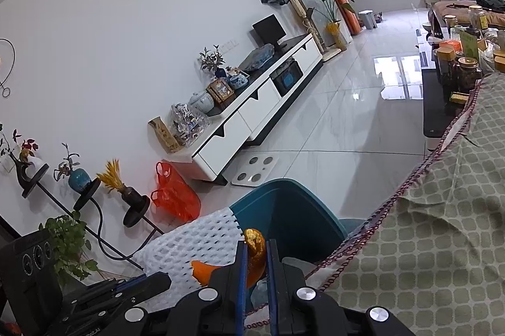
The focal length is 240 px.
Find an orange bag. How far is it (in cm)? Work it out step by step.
Location: (175, 195)
Endpoints: (157, 207), (186, 182)
Apparent size = √((186 − 157)² + (207 − 182)²) = 38 px
Physical size ≈ 24.9 cm
Depth = focal length × physical size ÷ apparent size = 240 × 24.9 ÷ 38 = 157.3 cm
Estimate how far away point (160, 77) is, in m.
1.49
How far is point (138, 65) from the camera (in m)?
1.36
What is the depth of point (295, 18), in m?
2.36
